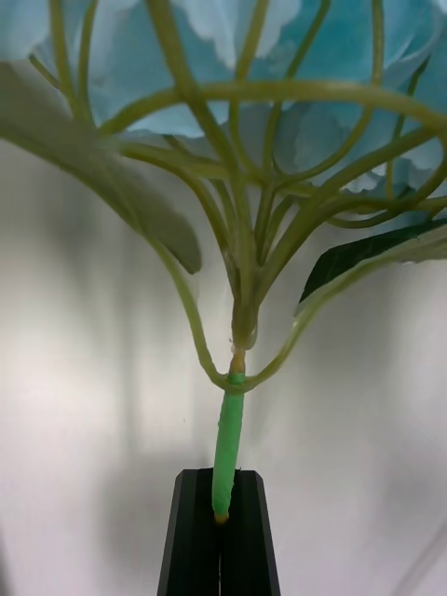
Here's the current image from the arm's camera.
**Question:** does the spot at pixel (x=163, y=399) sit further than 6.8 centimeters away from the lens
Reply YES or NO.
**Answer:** YES

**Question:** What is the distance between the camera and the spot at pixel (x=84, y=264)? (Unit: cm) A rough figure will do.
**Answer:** From where the picture was taken, the spot at pixel (x=84, y=264) is about 10 centimeters away.

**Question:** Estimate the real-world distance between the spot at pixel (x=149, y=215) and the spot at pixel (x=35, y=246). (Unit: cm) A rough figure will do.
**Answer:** The segment joining the spot at pixel (x=149, y=215) and the spot at pixel (x=35, y=246) has a length of 3 centimeters.

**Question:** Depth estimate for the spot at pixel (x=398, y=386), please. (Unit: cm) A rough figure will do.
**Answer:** In camera coordinates, the spot at pixel (x=398, y=386) has a depth of 12 centimeters.

